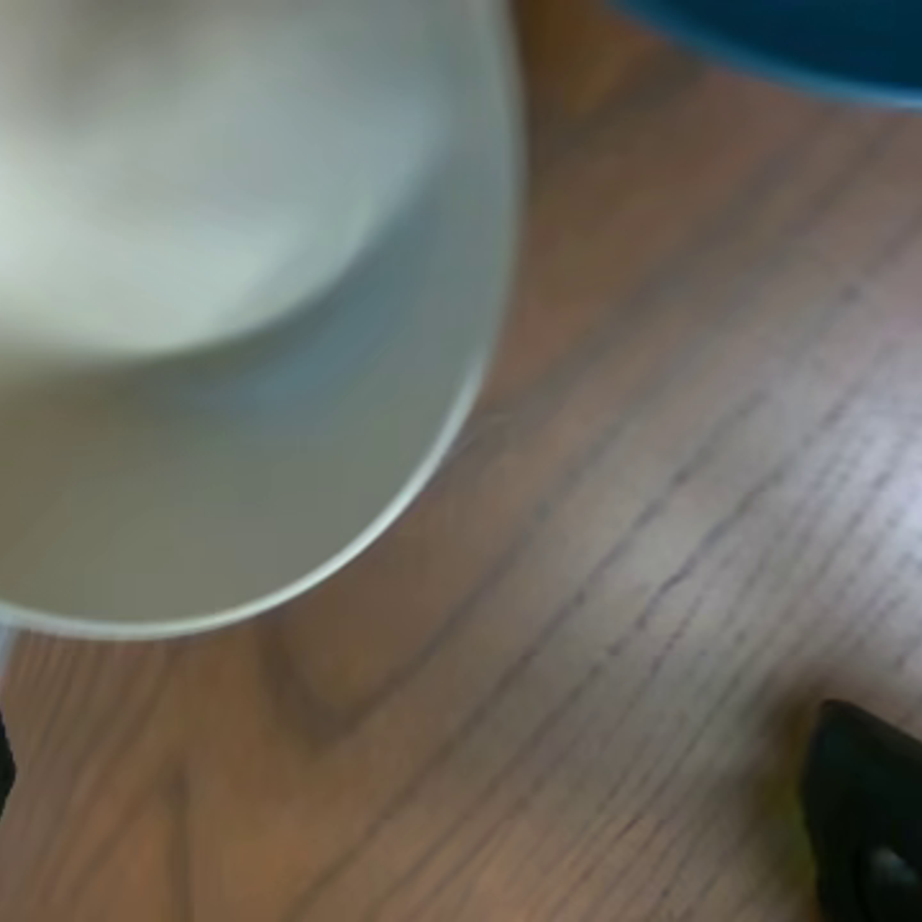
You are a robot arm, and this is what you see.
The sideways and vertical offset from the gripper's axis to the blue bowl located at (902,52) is 0.070 metres to the right and 0.075 metres up.
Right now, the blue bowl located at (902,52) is 0.117 metres from the gripper tips.
